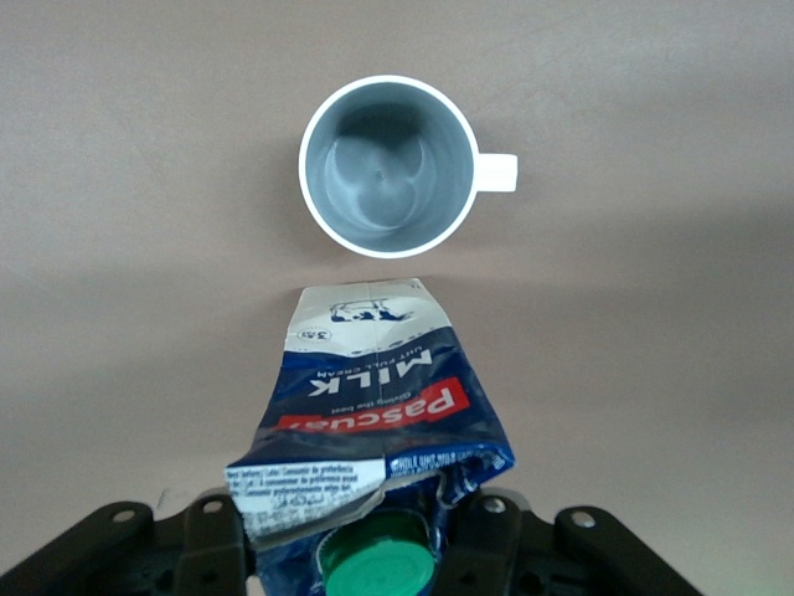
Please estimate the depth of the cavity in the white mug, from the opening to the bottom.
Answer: 94mm
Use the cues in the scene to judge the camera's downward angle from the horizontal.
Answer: 77°
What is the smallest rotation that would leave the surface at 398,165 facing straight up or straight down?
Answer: 1°
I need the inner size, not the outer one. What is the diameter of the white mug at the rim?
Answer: 76mm
